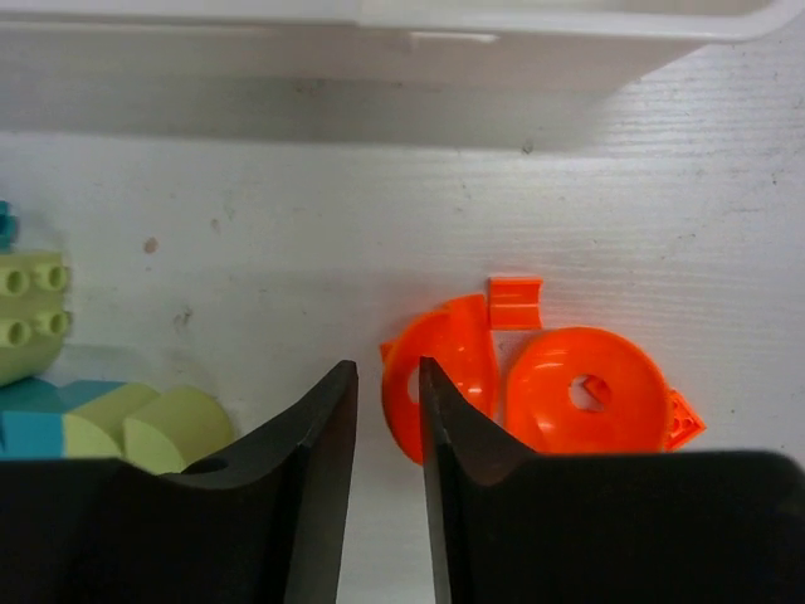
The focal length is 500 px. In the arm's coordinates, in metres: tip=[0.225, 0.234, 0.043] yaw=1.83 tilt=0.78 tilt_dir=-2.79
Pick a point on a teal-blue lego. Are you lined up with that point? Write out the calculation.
Teal-blue lego: pixel (32, 422)
Where the gripper would land if lowered vertically: (391, 363)
Error right in the picture: about -0.107 m
Error up in the picture: about -0.015 m
Picture right, in the arm's axes = (cos(yaw), sin(yaw)) = (cos(1.83), sin(1.83)) = (-0.256, 0.967)
Picture up, in the arm's axes = (-sin(yaw), cos(yaw)) = (-0.967, -0.256)
Move = error right * picture right + error up * picture up = -0.107 * (-0.256, 0.967) + (-0.015) * (-0.967, -0.256) = (0.042, -0.100) m
New position = tip + move = (0.225, 0.234) + (0.042, -0.100) = (0.267, 0.134) m
Distance to move = sqrt(0.042^2 + (-0.100)^2) = 0.108 m
Lined up (within 0.02 m)? 0.108 >= 0.02, so no
